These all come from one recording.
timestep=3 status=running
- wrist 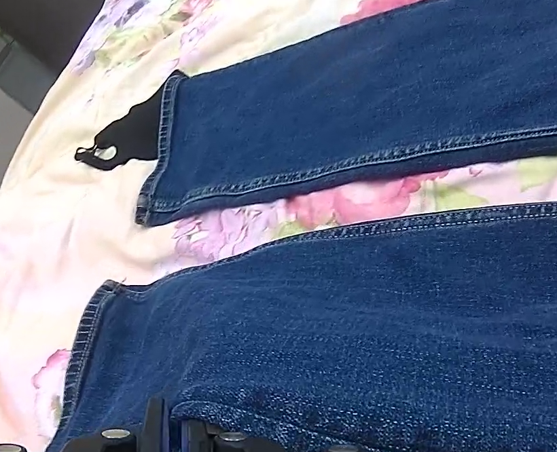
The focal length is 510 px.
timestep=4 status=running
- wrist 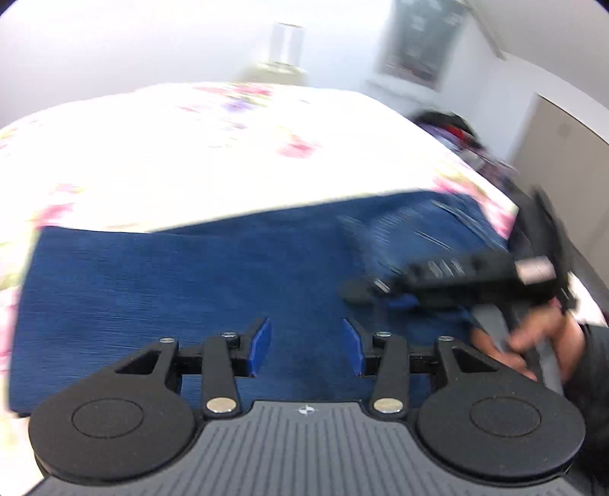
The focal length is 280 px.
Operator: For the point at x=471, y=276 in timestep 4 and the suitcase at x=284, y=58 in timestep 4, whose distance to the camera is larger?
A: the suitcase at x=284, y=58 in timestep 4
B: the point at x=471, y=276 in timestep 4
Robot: A
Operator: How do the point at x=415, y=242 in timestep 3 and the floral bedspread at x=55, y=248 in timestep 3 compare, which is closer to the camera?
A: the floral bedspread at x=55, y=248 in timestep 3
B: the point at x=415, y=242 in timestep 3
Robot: B
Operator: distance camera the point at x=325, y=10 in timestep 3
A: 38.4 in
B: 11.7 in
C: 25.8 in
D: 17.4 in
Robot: D
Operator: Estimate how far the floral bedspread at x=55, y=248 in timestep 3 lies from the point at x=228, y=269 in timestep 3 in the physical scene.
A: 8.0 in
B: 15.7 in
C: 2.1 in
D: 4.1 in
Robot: A
